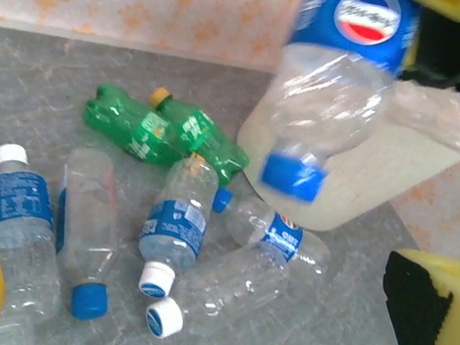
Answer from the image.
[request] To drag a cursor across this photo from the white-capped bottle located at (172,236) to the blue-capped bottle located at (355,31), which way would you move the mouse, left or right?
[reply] Right
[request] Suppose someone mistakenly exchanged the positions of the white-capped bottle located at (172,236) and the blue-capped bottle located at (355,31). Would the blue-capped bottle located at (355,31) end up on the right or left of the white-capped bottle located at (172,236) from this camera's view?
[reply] Left
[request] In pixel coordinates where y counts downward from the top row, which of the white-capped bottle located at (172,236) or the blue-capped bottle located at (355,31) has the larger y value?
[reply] The white-capped bottle
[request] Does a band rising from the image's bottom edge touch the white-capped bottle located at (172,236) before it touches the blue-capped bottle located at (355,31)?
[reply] Yes
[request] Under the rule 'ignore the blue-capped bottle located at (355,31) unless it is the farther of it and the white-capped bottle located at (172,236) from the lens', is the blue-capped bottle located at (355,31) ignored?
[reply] Yes
